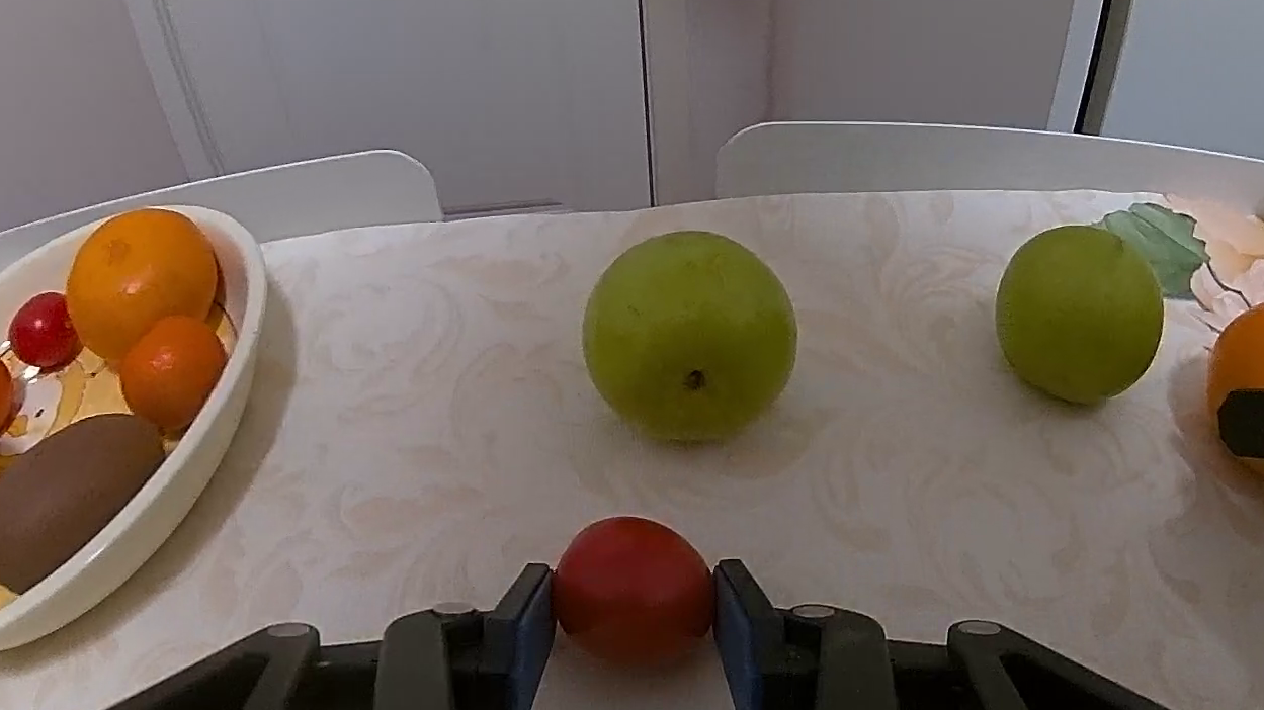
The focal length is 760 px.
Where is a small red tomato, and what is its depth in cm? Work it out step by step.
Location: (633, 588)
Edge pixels: (633, 517), (633, 663)
Size in pixels = 663 - 517 = 146 px
Physical size ≈ 2.8 cm
Distance = focal length · physical size / size in pixels = 760 · 2.8 / 146 = 14.6 cm
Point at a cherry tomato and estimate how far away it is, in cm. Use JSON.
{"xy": [41, 330], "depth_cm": 22.2}
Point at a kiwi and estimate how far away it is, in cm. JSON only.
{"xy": [70, 502], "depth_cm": 14.8}
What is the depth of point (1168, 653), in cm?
14.7
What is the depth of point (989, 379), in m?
0.212
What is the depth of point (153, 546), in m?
0.171
